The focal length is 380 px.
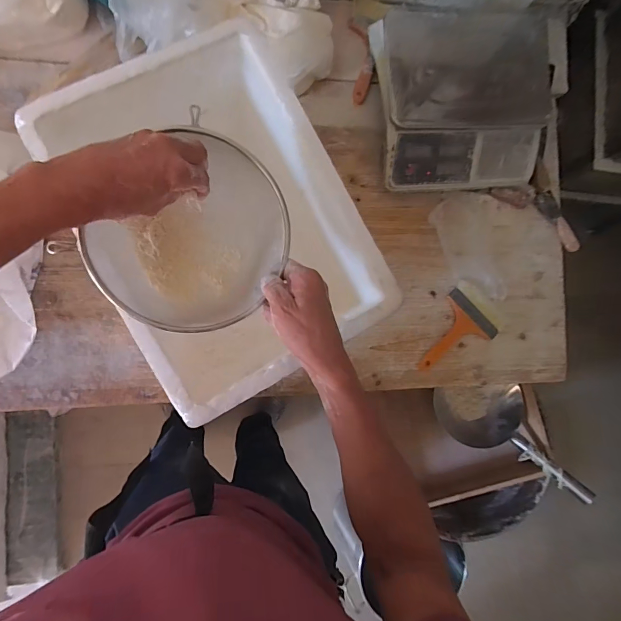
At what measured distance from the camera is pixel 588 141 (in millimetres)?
1131

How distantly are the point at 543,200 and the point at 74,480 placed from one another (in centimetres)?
158.4

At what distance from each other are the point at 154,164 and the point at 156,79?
0.236 m

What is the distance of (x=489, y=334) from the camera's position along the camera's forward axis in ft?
2.648

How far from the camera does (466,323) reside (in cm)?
80.5

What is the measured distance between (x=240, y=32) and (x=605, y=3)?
121.0 cm

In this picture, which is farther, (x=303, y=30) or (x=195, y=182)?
(x=303, y=30)

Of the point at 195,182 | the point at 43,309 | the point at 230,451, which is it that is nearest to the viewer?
the point at 195,182

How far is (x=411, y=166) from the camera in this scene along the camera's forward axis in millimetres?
754

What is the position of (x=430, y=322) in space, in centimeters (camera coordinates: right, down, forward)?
(25.1, 2.6, 80.1)

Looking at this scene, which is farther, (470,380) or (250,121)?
(470,380)

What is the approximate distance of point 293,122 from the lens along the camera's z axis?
0.515m

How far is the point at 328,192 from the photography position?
53.3 centimetres

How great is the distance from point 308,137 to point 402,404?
723 mm

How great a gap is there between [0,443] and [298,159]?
1291mm

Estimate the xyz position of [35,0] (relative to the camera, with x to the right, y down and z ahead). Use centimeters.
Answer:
(-43.2, -48.7, 58.4)

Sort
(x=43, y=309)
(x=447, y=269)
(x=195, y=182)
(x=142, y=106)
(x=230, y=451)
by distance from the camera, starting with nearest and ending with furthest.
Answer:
1. (x=195, y=182)
2. (x=142, y=106)
3. (x=43, y=309)
4. (x=447, y=269)
5. (x=230, y=451)

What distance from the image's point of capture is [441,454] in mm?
1014

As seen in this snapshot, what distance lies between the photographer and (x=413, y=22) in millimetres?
711

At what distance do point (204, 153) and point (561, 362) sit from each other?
2.712 ft

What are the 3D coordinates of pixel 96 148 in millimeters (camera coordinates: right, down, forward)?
(-190, -143, 328)

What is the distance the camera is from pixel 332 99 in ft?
2.619

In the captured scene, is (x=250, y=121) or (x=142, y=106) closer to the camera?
(x=142, y=106)
